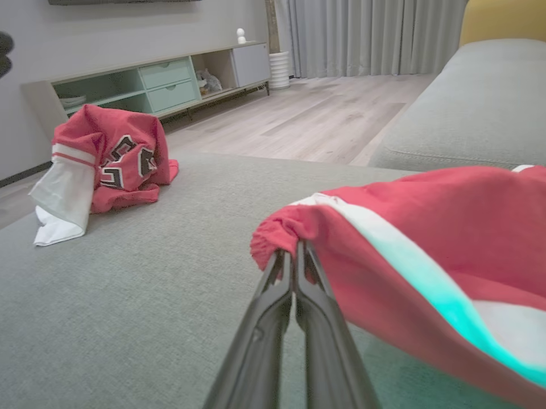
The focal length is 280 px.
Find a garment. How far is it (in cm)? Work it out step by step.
Position in the image: (112, 166)
Endpoints: (30, 194), (164, 133)
Size in the image = √((164 − 30)² + (194 − 133)²) = 147 px
Actual size ≈ 16.9 cm
Depth = focal length × actual size ÷ size in the image = 280 × 16.9 ÷ 147 = 32.2 cm
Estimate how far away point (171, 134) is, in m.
2.130
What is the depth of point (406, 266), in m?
0.098
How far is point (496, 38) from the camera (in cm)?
199.8
